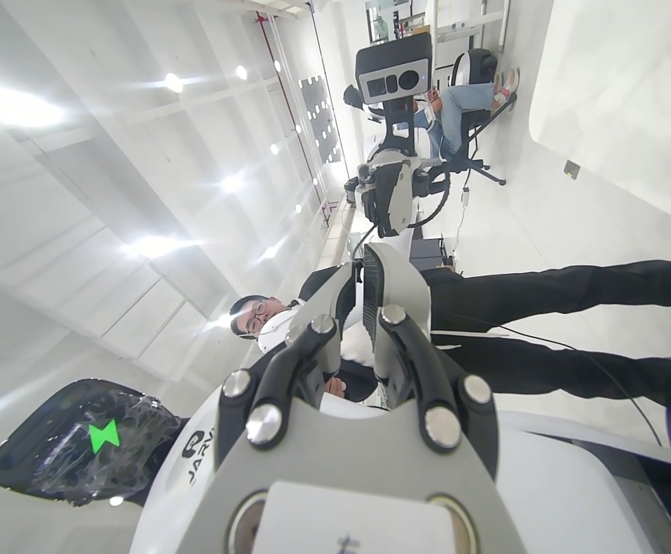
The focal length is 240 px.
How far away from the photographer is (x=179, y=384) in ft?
9.119

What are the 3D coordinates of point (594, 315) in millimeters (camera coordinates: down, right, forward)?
(285, 1209, 1185)

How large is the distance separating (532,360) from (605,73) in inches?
29.80

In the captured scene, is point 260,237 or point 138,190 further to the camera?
point 260,237

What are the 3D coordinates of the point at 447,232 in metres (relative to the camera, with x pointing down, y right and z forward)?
(-0.480, 1.662, 4.224)

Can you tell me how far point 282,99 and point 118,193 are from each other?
147.84 inches

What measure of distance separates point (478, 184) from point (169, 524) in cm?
323.1

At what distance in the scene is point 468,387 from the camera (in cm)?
6.7

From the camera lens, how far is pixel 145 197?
2636 millimetres

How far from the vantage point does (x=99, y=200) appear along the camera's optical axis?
230.8cm

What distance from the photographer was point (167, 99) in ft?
9.358

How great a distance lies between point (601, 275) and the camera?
767 millimetres

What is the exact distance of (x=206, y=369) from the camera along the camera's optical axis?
307.8 centimetres

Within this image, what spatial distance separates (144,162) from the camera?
8.432 feet

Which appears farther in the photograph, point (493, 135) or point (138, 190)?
point (138, 190)

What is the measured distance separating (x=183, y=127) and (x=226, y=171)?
698mm

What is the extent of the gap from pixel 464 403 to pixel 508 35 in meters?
2.893

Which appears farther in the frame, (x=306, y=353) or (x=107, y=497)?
(x=107, y=497)

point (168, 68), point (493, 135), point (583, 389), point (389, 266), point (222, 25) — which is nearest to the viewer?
point (389, 266)

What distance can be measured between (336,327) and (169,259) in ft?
11.651

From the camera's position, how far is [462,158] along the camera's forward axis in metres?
2.149

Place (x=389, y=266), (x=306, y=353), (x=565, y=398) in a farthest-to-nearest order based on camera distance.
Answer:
1. (x=565, y=398)
2. (x=389, y=266)
3. (x=306, y=353)

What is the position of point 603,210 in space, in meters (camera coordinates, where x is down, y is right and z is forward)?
(-0.238, 1.201, 1.132)
